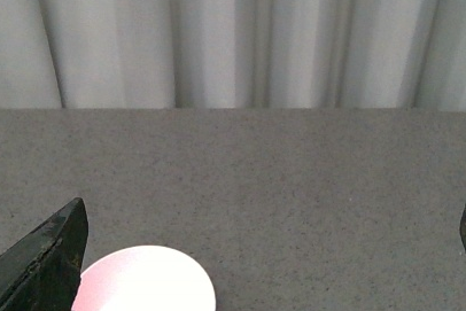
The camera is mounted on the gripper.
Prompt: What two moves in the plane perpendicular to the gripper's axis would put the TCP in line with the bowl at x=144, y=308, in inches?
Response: The gripper should go 3.3 in to the left and 11.3 in down.

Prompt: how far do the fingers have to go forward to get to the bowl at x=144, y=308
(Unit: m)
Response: 0.185 m forward.

